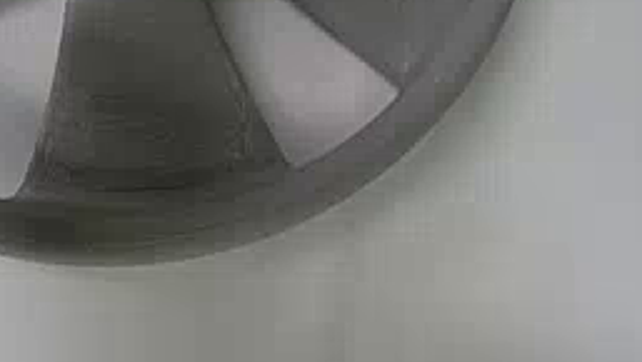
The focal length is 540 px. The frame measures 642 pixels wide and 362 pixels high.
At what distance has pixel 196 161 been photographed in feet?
0.609

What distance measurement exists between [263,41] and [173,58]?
4.3 centimetres

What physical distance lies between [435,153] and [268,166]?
70 millimetres

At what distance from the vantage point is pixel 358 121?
21.4 centimetres

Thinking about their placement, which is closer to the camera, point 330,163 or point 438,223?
point 330,163

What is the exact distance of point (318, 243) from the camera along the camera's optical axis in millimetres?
210

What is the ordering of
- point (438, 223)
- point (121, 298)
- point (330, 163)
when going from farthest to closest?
point (438, 223)
point (121, 298)
point (330, 163)

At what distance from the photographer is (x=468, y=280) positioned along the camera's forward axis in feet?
0.718

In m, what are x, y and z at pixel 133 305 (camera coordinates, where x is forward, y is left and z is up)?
(0.196, 0.070, -0.047)

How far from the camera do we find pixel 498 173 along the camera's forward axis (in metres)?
0.224

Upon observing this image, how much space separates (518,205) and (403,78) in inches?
2.71

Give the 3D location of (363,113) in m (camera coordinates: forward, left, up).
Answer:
(0.215, -0.016, 0.027)

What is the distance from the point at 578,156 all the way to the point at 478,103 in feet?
0.148

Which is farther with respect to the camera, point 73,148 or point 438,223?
point 438,223

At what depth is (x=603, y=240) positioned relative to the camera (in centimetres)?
22.9

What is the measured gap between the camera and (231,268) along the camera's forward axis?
8.01 inches

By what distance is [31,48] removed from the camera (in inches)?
7.68

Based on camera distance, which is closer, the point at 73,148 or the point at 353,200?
the point at 73,148

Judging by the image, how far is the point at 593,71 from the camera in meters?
0.235

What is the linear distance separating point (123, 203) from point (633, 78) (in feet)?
0.686

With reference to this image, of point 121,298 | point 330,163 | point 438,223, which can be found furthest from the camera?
point 438,223

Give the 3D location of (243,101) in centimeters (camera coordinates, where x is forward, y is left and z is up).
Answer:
(18.9, 2.8, 2.9)

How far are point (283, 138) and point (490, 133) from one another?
0.274 ft
